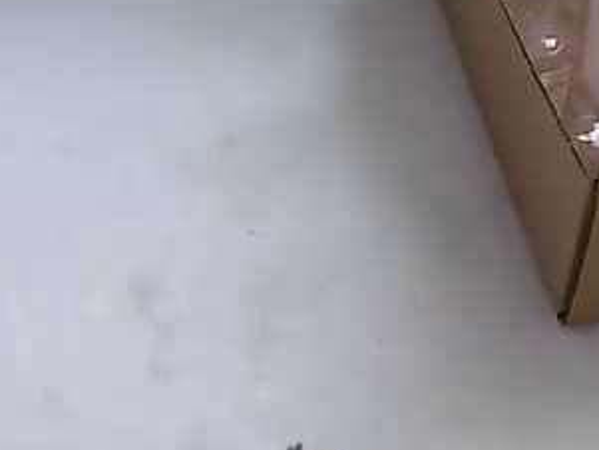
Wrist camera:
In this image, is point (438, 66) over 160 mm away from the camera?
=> Yes
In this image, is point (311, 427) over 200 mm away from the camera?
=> Yes
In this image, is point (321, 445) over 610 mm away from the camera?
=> No
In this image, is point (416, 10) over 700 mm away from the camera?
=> No
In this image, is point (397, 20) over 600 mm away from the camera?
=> No
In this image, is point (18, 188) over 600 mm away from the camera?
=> No
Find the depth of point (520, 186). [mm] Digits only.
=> 297
